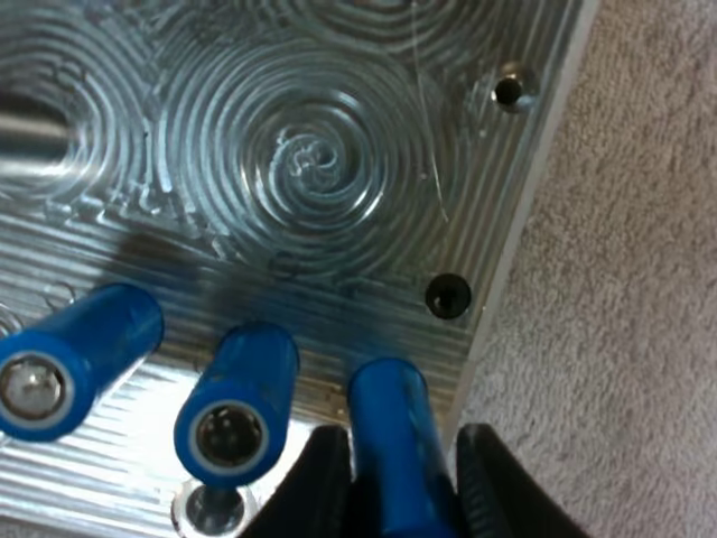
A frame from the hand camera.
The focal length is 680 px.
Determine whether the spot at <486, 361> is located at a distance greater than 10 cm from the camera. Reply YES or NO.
YES

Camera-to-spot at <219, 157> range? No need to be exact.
about 15 cm

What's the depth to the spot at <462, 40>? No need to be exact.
about 14 cm

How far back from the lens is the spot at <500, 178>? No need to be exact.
about 15 cm

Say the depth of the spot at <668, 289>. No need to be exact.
about 22 cm

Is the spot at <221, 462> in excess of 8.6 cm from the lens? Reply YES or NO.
YES

